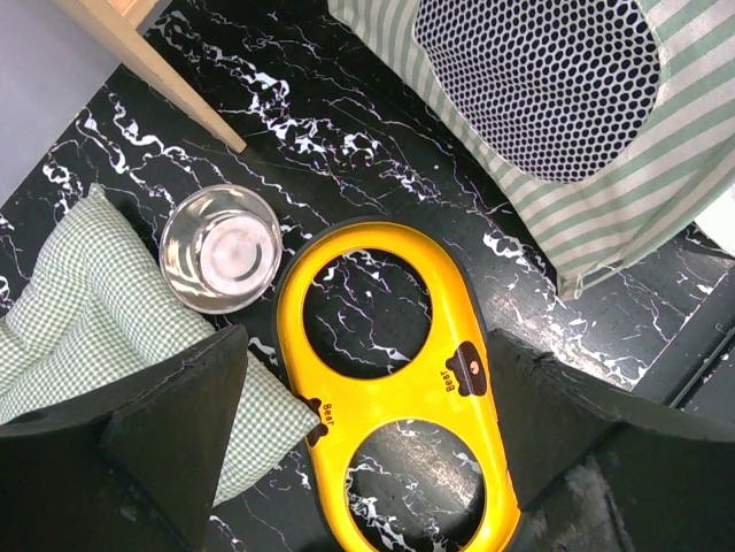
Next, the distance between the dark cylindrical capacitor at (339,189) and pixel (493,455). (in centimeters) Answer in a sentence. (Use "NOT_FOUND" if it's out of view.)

NOT_FOUND

Give the pixel coordinates of the glossy yellow two-ringed bowl holder. (Use "NOT_FOUND" if it's out of view.)

(379,403)

Pixel (18,357) and pixel (246,459): which is further from the camera? Answer in a sentence.

Measured from the camera, the farther of pixel (18,357) and pixel (246,459) is pixel (18,357).

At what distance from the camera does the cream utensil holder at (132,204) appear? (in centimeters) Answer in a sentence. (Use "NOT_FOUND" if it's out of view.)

NOT_FOUND

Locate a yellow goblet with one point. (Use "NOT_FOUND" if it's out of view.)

NOT_FOUND

